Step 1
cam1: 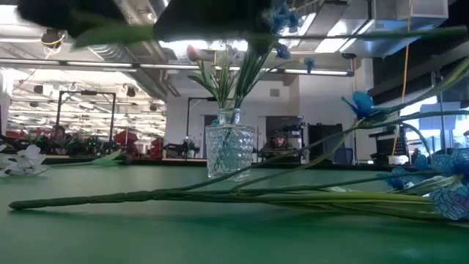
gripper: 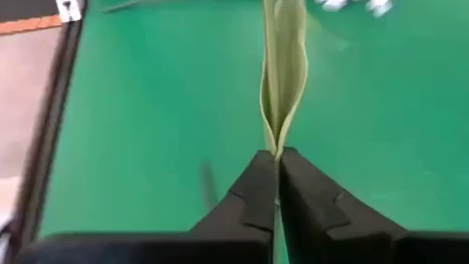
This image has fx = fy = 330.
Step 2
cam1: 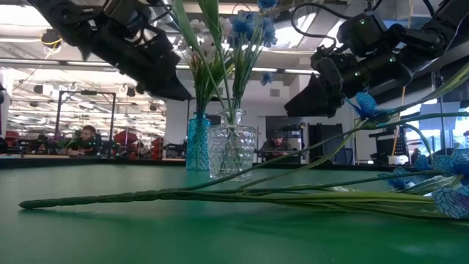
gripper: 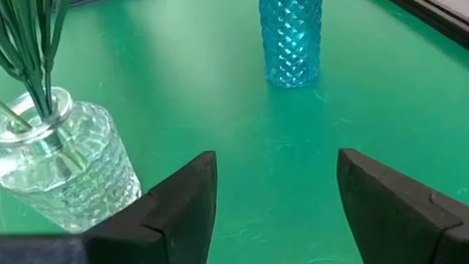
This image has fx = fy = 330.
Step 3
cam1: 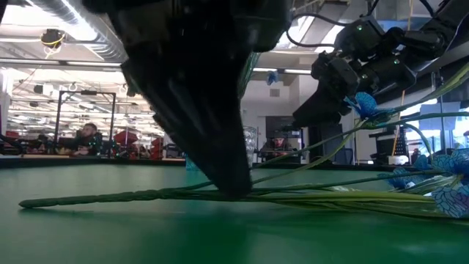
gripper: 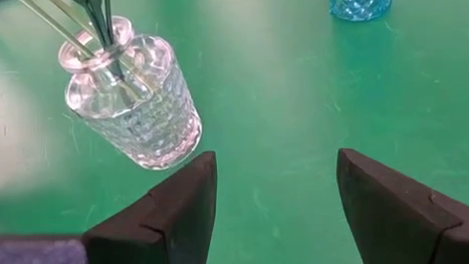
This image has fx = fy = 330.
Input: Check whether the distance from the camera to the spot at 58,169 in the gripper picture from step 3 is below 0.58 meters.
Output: Yes
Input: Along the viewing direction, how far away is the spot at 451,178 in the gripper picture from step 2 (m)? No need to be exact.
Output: Around 0.23 meters
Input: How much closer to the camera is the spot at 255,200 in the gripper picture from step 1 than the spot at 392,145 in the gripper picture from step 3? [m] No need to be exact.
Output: 0.14 meters
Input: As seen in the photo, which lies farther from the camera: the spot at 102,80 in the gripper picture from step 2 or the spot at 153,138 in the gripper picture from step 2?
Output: The spot at 102,80 in the gripper picture from step 2
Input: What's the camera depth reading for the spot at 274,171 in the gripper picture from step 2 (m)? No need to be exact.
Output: Around 0.25 meters
